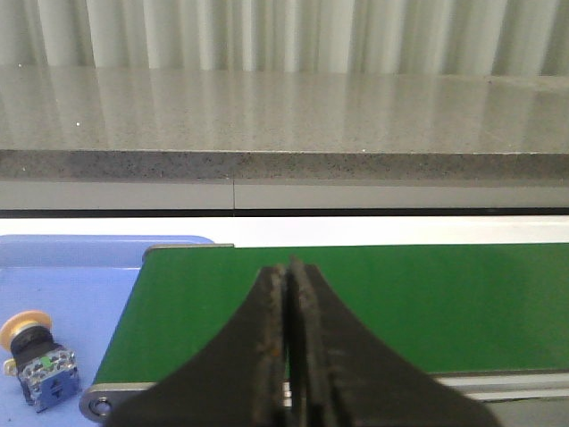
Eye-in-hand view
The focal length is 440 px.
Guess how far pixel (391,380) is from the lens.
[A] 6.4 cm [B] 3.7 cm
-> A
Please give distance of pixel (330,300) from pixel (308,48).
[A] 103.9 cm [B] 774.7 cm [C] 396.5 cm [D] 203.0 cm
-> A
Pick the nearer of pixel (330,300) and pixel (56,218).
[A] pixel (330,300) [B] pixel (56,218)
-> A
